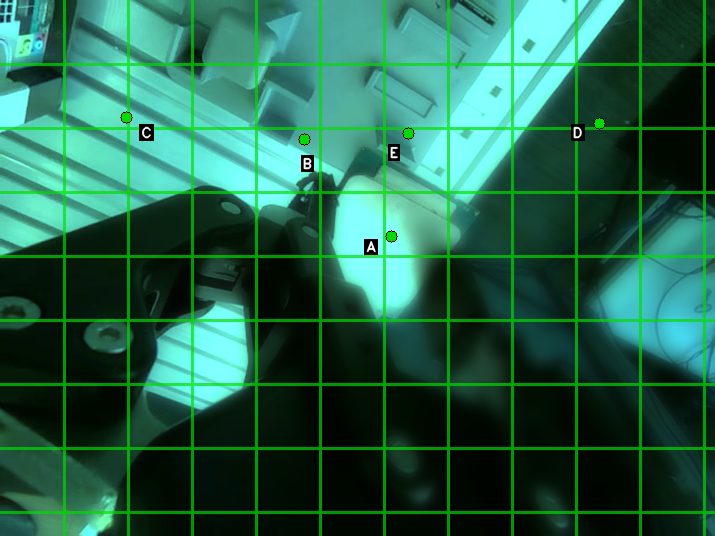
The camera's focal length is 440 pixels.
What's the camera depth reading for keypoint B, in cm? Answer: Roughly 37.5 cm
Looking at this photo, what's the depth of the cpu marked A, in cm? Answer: Roughly 14.7 cm
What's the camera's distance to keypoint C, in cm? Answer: Roughly 37.2 cm
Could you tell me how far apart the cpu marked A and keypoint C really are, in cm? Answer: Roughly 32.6 cm
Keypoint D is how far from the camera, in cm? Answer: Roughly 118.3 cm
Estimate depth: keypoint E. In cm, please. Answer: Roughly 37.1 cm
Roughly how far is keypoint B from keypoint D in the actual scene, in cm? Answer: Roughly 110.3 cm
